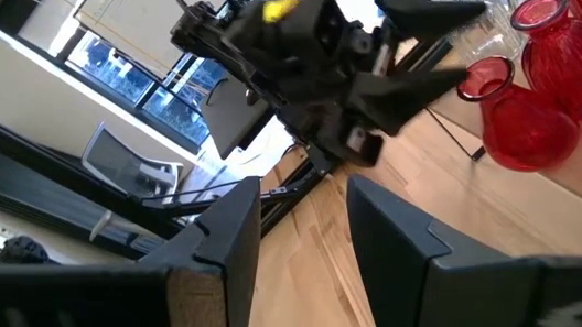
The vase seen at x=531, y=132 — how far ahead of the fingertips along the approach axis?
A) 9 cm B) 4 cm C) 17 cm D) 32 cm
C) 17 cm
How far is the vase seen at x=531, y=132 displaced sideways from the gripper fingers?
A) 20 cm to the left B) 20 cm to the right
B) 20 cm to the right
